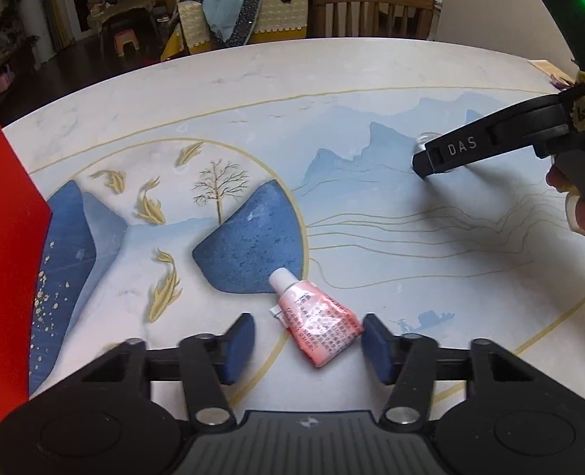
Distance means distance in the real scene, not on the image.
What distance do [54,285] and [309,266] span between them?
7.10 inches

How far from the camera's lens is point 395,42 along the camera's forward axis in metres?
0.43

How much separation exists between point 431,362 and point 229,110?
0.949 feet

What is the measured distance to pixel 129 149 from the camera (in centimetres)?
26.9

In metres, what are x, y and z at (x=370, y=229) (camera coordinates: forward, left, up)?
(0.209, -0.051, 0.005)

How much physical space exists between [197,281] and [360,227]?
4.28 inches

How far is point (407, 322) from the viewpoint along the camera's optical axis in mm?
169

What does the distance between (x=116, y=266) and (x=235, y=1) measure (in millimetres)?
1609

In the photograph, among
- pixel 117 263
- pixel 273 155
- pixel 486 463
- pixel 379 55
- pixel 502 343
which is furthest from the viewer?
pixel 379 55

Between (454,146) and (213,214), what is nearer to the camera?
(454,146)

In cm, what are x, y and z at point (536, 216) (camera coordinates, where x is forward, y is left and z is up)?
(21.6, -20.4, 1.9)

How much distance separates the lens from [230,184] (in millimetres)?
236

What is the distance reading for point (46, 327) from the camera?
0.17 m

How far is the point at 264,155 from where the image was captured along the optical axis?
25.5cm

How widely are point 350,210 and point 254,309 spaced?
94mm

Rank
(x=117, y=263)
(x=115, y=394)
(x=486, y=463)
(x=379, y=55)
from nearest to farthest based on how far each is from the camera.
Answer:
(x=486, y=463)
(x=115, y=394)
(x=117, y=263)
(x=379, y=55)

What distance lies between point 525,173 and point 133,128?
0.39 meters

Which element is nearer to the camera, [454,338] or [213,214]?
[454,338]

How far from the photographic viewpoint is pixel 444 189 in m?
0.23

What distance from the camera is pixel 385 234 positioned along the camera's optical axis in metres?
0.21

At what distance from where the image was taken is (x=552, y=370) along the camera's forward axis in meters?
0.14

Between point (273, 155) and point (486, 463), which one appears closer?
point (486, 463)

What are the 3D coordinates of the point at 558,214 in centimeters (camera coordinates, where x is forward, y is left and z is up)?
(21.9, -23.8, 2.2)
